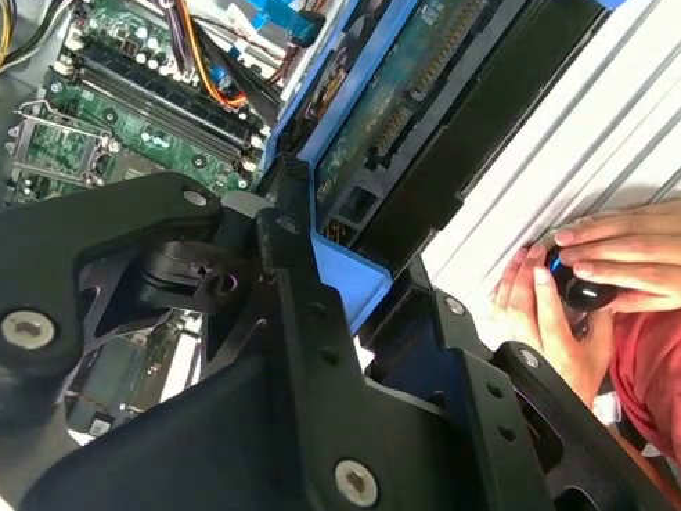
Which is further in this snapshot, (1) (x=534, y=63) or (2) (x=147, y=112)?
(2) (x=147, y=112)

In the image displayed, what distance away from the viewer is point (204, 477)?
6.4cm

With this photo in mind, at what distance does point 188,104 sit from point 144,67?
0.040m

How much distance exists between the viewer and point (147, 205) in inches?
3.79

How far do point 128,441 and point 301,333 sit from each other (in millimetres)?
29

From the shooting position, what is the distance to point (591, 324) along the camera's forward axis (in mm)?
505

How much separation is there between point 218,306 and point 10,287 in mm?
44

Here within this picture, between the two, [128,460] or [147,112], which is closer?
[128,460]

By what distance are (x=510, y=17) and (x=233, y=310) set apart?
78 mm

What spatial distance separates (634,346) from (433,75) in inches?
29.30

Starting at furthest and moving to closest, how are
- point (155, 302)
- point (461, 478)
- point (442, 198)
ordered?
1. point (442, 198)
2. point (155, 302)
3. point (461, 478)

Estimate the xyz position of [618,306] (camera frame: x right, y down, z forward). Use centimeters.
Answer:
(24.8, 4.6, 50.7)

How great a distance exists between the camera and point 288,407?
2.80 inches

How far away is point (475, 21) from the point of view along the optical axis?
0.357ft

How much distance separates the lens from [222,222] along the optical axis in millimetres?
114

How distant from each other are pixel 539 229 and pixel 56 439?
483 millimetres

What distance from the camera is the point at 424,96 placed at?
11.7cm

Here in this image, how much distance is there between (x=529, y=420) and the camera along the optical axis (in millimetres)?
112

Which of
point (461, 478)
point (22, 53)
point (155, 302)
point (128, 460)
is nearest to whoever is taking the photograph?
point (128, 460)

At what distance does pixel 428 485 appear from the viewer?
0.255ft

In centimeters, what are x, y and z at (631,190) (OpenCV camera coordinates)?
(24.8, -5.6, 48.1)

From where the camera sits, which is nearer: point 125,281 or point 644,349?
point 125,281

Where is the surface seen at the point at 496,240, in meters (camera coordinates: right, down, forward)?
(0.139, -0.014, 0.502)
